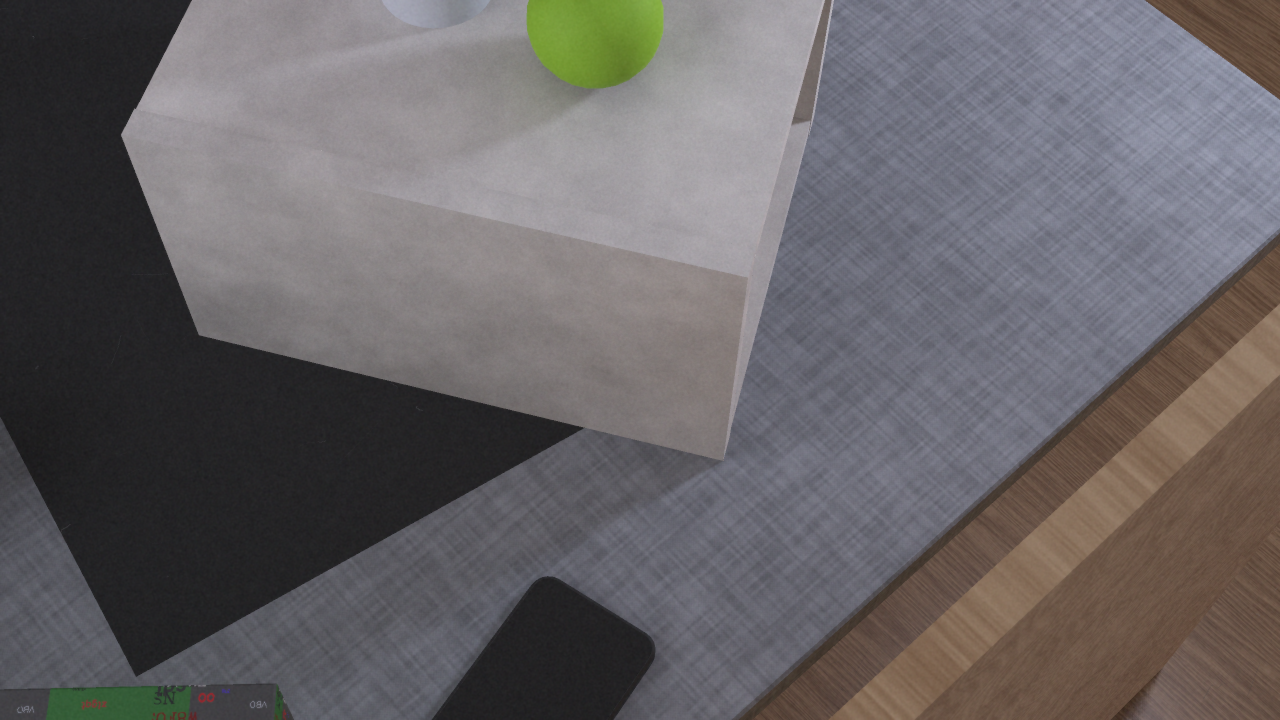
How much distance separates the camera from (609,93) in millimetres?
861

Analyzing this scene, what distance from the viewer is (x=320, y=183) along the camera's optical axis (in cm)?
83.3

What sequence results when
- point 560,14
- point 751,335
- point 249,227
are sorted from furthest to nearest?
point 751,335
point 249,227
point 560,14

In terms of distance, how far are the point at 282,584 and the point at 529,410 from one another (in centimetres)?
16.6

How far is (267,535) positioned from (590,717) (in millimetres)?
205

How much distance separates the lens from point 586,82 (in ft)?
2.74

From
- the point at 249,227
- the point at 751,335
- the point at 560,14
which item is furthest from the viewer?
the point at 751,335

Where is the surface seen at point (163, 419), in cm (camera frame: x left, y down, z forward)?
(26.8, 3.3, 97.7)

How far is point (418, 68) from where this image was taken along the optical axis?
0.87 metres

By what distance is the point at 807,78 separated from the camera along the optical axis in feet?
3.41

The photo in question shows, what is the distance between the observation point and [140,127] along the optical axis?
0.84 meters

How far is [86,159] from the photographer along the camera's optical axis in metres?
1.07

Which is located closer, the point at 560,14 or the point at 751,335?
the point at 560,14

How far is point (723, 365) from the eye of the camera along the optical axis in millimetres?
882

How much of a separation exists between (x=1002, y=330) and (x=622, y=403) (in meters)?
0.24

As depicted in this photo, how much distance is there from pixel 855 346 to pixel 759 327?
0.187 feet

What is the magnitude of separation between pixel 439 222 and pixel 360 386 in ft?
0.61

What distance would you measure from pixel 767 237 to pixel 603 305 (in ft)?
0.64

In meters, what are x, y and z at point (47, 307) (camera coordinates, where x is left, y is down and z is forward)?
(0.346, -0.031, 1.012)

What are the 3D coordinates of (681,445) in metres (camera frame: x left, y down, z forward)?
(-0.023, 0.048, 0.968)

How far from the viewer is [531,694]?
893 mm

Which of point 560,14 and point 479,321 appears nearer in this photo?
point 560,14
